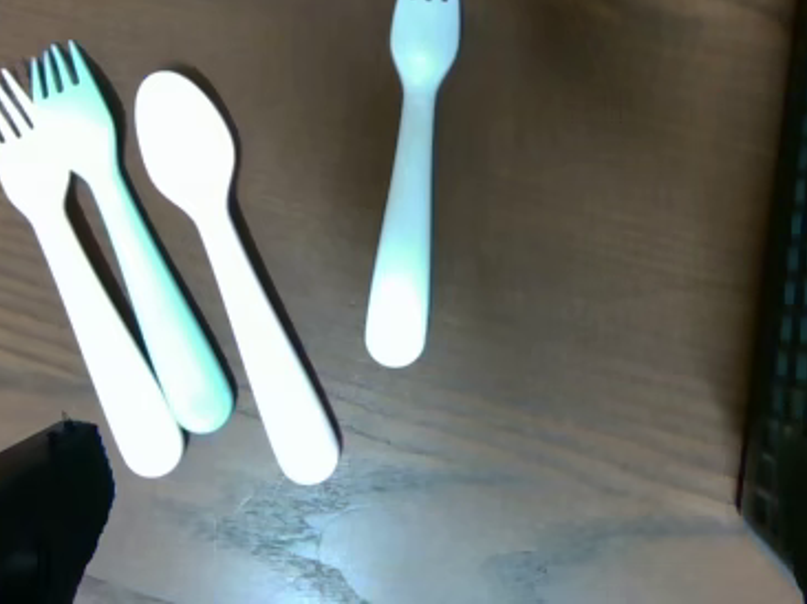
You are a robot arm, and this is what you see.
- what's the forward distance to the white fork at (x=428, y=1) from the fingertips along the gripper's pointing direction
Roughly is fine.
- 21 centimeters
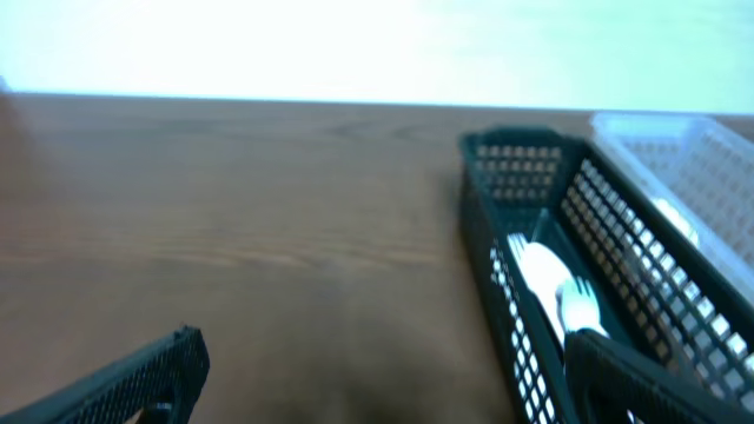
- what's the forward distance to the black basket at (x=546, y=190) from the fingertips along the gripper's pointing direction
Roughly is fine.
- 29 centimeters
